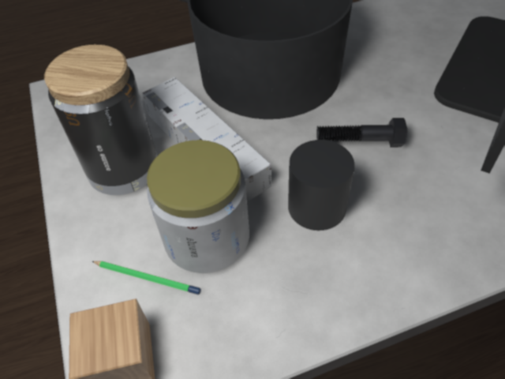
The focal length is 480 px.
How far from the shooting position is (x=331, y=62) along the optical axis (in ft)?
1.89

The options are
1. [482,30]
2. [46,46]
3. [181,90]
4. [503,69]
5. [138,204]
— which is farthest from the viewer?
[46,46]

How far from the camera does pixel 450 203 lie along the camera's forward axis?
1.678 ft

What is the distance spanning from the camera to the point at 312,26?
0.69 m

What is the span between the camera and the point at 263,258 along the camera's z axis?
0.48 m

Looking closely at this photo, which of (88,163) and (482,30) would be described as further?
(482,30)

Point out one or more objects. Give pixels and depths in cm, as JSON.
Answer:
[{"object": "box", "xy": [205, 125], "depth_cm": 54.7}]

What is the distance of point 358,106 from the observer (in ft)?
2.02

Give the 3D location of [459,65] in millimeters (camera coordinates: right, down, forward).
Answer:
(280, -168, 643)

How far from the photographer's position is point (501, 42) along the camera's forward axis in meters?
0.67

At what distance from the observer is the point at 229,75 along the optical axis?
1.862 ft

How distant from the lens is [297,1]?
676 mm

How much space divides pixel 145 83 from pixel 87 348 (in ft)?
1.31

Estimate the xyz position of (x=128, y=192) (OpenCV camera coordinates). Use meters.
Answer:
(-0.138, 0.003, 0.529)

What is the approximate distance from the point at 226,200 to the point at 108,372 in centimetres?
16.1

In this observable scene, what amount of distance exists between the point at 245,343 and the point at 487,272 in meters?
0.24

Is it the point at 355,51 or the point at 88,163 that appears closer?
the point at 88,163

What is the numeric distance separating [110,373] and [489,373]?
1032mm
